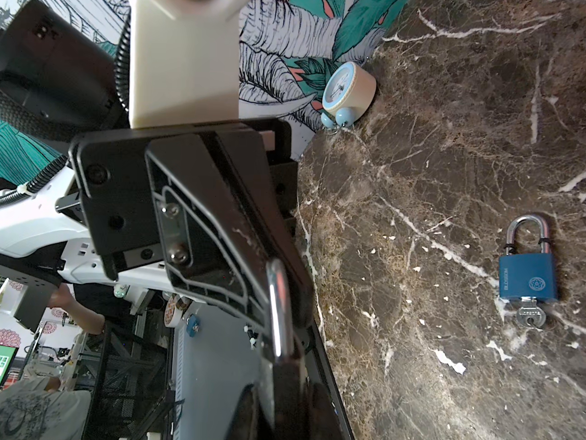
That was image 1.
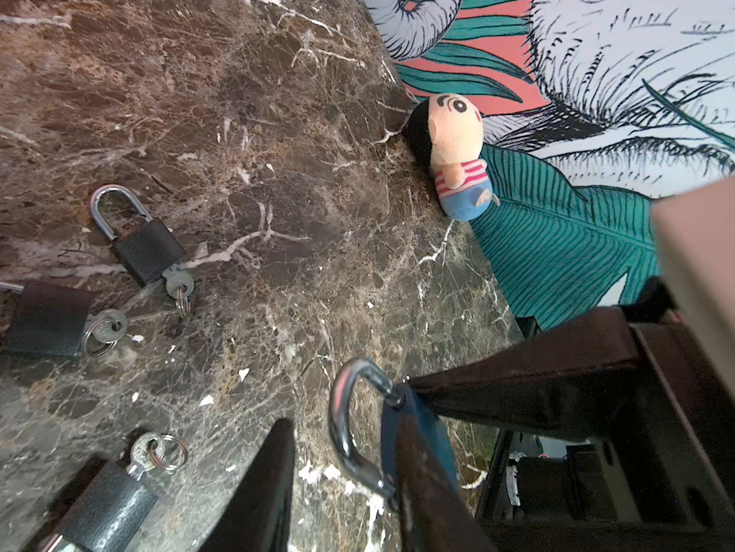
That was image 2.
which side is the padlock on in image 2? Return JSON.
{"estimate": "left"}
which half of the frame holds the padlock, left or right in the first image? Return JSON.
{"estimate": "right"}
